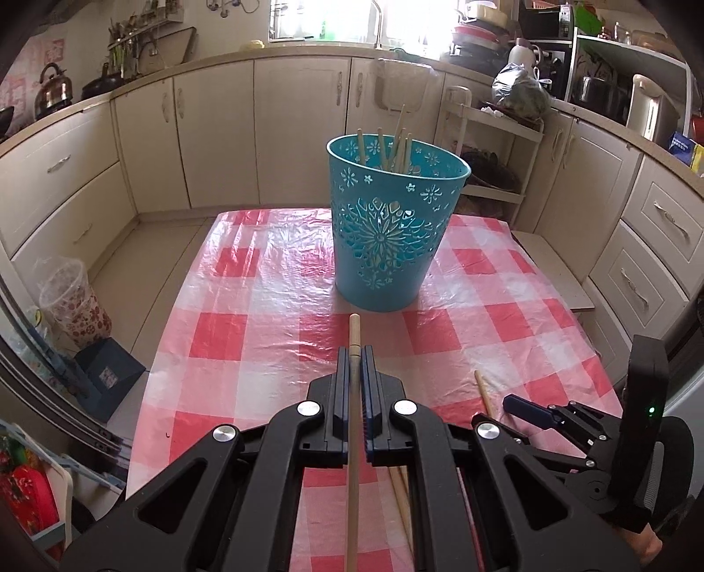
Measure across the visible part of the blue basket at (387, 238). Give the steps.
Actual size ≈ 10.7 cm
Edges: (330, 194), (440, 242)
Size in pixels = √((440 - 330)² + (242 - 194)²) = 120 px
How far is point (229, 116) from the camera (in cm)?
86.4
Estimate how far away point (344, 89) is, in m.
0.834
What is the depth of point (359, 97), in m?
0.859
